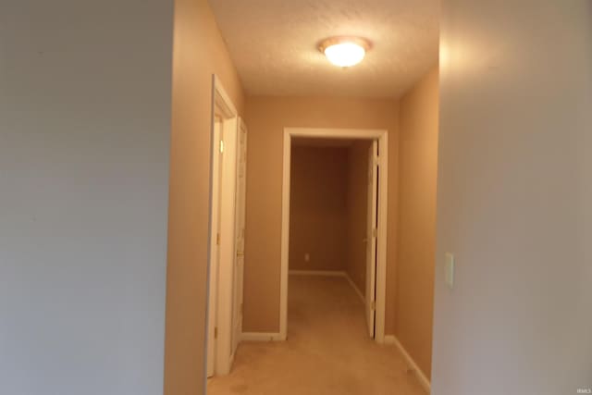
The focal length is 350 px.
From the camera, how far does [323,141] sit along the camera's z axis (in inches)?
247

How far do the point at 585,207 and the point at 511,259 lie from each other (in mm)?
287

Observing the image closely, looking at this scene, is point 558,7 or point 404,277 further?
point 404,277

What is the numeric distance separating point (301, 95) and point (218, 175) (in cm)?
129

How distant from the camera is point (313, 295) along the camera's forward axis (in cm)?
537

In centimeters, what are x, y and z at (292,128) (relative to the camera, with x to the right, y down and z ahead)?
(-3, -71, 353)

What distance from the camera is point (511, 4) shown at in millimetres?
974

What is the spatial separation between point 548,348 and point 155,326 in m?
1.27

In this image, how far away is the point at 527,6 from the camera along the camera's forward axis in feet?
2.94

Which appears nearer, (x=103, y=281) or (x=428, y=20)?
(x=103, y=281)

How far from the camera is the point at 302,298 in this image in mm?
5188

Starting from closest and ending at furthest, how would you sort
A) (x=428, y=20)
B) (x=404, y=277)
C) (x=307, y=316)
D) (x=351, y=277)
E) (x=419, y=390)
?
(x=428, y=20) < (x=419, y=390) < (x=404, y=277) < (x=307, y=316) < (x=351, y=277)

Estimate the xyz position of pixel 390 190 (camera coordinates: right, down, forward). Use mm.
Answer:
(976, -76, 3557)

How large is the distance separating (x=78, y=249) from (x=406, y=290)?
2735 mm

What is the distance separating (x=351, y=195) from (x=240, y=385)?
4362 mm

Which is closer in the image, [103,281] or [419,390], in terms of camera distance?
[103,281]

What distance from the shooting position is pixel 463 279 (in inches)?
48.3

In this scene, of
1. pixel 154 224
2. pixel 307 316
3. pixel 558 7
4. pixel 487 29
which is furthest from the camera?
pixel 307 316

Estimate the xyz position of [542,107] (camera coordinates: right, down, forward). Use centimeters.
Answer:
(59, -22, 83)

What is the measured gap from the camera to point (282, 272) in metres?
3.51

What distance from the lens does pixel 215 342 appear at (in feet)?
9.21

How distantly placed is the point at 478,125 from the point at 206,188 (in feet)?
4.51

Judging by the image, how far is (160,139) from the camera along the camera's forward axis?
1.38 m
